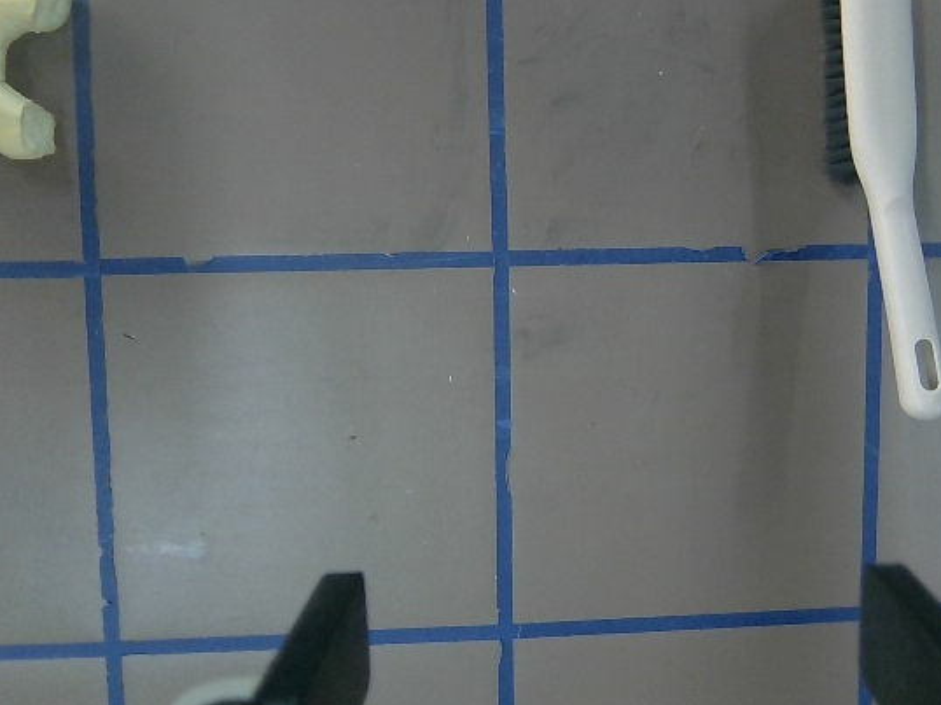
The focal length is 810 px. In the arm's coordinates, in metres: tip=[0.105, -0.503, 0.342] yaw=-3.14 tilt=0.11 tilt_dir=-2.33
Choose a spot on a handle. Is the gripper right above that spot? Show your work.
Handle: pixel (917, 352)
Spot straight below the gripper: (531, 376)
Error right in the image ≈ 0.216 m
Error up in the image ≈ 0.015 m
Image right, in the arm's axes = (cos(yaw), sin(yaw)) = (cos(-3.14), sin(-3.14)) = (-1.000, -0.002)
Image up, in the arm's axes = (-sin(yaw), cos(yaw)) = (0.002, -1.000)
Move = error right × image right + error up × image up = 0.216 × (-1.000, -0.002) + 0.015 × (0.002, -1.000) = (-0.216, -0.015) m
New position = tip + move = (0.105, -0.503) + (-0.216, -0.015) = (-0.111, -0.518) m
Distance to move = √((-0.216)² + (-0.015)²) = 0.217 m
Lined up (within 0.02 m)? 0.217 ≥ 0.02, so no
